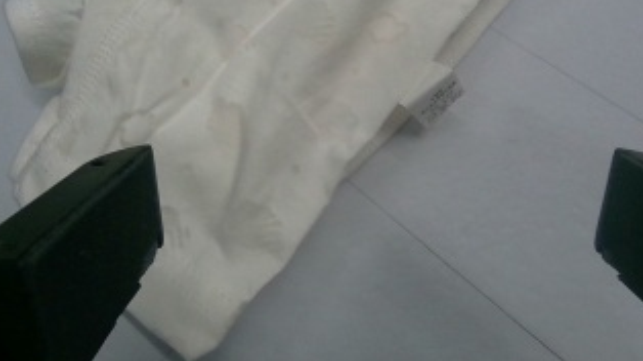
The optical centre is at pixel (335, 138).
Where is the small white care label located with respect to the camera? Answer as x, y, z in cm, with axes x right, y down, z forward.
(3.6, -1.7, 15.6)
